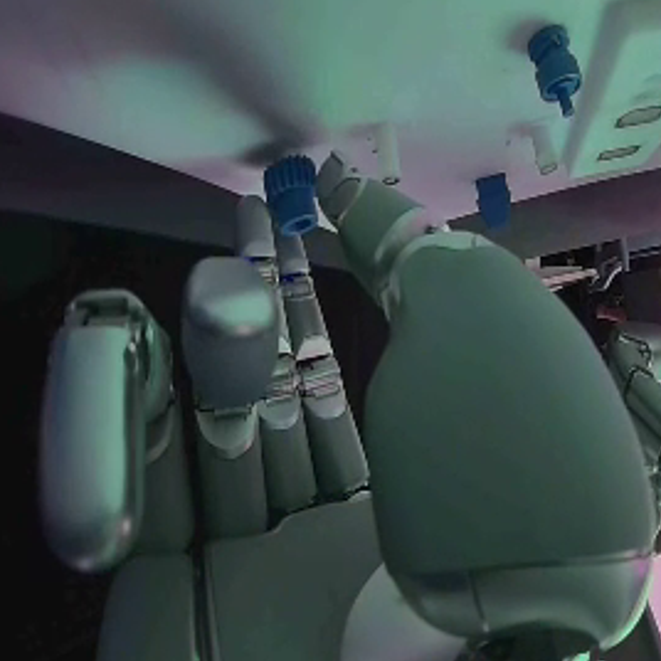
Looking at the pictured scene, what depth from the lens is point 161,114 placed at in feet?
0.294

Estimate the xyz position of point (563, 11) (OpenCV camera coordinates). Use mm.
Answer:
(61, -69, 58)

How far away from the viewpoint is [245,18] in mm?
64

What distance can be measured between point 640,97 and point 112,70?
17.5 centimetres

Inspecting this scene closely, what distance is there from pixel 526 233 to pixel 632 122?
0.804ft

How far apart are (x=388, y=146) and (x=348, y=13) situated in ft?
0.172

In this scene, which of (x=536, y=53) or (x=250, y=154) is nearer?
(x=536, y=53)

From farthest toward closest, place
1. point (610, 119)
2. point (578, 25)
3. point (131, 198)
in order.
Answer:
point (131, 198), point (610, 119), point (578, 25)

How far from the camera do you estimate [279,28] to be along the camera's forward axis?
0.068m

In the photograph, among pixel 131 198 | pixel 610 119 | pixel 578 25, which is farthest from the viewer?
pixel 131 198

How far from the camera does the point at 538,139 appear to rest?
0.117 metres

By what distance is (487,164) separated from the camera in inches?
5.98

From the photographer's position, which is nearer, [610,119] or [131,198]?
[610,119]

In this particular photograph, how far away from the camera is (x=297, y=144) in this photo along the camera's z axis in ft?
0.394

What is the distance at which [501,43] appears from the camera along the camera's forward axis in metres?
0.073

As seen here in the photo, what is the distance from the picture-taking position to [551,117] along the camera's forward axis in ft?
0.355

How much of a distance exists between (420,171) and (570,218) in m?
0.240

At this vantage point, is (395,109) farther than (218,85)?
Yes

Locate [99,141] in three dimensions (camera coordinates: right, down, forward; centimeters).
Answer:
(-8.2, -5.0, 9.3)

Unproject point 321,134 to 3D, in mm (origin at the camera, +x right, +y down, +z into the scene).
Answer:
(-4, -59, 117)

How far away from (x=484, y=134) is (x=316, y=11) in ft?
0.304

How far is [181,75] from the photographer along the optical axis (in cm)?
7.6

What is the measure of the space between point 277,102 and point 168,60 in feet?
0.119
